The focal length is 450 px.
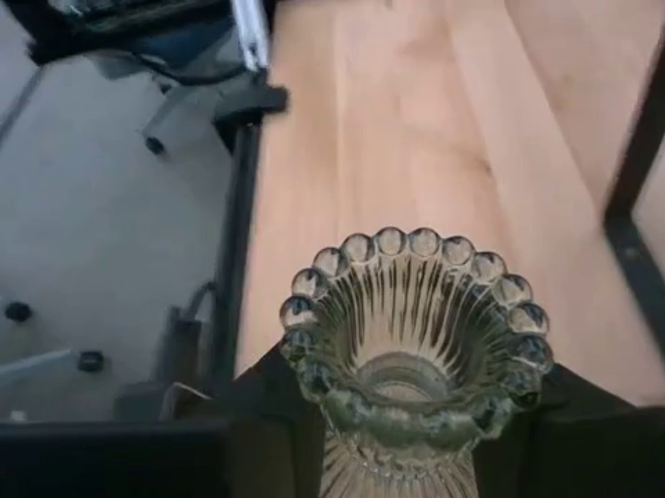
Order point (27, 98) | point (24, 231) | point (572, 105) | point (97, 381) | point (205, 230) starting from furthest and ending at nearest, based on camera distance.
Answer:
point (27, 98), point (24, 231), point (205, 230), point (97, 381), point (572, 105)

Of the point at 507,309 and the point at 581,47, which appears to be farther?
the point at 581,47

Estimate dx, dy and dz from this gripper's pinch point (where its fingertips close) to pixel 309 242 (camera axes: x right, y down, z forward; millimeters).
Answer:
(-27, -23, 162)

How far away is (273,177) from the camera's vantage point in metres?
0.313

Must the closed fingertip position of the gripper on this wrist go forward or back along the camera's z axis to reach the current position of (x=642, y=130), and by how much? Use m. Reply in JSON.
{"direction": "forward", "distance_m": 0.071}

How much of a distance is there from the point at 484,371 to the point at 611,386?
0.147 meters

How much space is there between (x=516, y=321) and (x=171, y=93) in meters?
2.171

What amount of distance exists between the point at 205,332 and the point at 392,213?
0.126m

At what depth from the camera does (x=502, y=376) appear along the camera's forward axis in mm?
70

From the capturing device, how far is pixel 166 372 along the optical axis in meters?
0.197

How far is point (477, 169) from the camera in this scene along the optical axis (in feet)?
0.881

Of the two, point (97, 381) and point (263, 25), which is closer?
point (263, 25)

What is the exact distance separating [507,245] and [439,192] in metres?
0.053

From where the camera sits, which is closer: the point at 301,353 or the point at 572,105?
the point at 301,353

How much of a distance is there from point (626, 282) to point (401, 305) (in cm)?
16.9

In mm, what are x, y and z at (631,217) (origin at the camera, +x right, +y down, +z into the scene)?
(152, -16, 223)

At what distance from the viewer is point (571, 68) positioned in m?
0.296

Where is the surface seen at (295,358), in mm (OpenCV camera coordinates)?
(-6, 19, 77)

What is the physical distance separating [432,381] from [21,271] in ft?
6.307

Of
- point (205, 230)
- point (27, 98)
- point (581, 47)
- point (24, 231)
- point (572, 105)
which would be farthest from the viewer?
point (27, 98)

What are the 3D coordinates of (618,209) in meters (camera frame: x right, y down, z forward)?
(0.145, -0.020, 0.221)

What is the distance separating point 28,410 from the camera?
129.0cm

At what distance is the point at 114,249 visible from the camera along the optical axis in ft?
5.184

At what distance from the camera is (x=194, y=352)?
0.728ft

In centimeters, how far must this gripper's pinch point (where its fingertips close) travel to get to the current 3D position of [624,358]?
14.1

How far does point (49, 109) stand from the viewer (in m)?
2.259

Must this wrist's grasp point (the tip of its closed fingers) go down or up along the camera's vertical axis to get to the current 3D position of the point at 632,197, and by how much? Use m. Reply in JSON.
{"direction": "up", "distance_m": 0.044}
